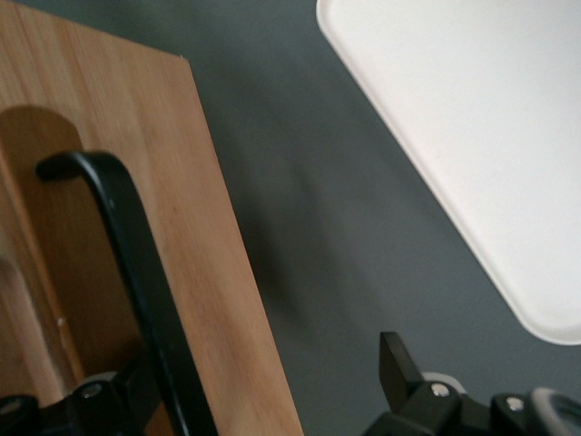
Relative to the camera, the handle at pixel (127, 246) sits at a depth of 10cm.
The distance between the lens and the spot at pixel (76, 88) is 14cm.
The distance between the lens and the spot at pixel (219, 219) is 20cm.
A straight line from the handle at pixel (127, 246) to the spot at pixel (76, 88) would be 8cm long.
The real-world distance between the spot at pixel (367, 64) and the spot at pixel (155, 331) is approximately 30cm.
